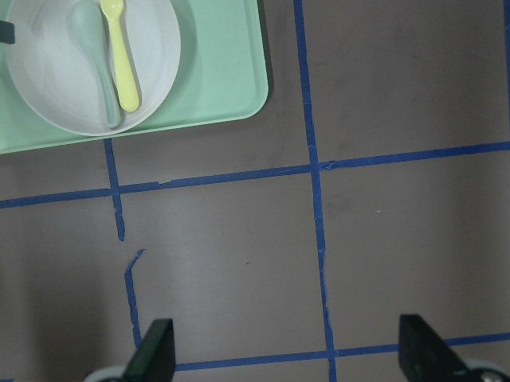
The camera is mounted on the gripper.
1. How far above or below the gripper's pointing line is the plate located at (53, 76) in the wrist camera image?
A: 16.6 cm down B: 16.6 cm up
B: 16.6 cm up
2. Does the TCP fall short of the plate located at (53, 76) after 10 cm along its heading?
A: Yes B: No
A: Yes
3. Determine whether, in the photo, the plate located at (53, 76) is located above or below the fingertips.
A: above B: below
A: above
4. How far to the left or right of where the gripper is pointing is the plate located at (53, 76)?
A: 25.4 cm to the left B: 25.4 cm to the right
A: 25.4 cm to the left
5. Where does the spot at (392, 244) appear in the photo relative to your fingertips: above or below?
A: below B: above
B: above
